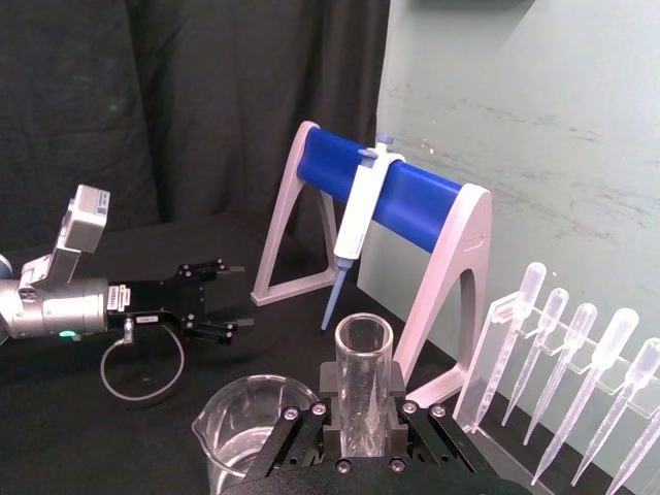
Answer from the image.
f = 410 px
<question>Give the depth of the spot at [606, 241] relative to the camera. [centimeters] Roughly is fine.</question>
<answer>64</answer>
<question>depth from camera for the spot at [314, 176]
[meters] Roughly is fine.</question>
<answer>0.54</answer>
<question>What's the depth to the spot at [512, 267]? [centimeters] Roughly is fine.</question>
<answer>78</answer>
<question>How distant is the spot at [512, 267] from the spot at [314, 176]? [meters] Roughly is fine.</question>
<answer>0.46</answer>
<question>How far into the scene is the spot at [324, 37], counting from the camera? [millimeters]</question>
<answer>822</answer>
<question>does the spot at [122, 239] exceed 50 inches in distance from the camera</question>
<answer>No</answer>
